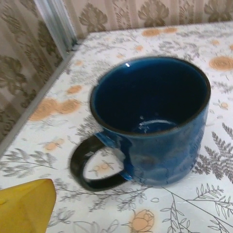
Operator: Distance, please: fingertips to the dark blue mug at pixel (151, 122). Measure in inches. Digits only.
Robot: 4.8
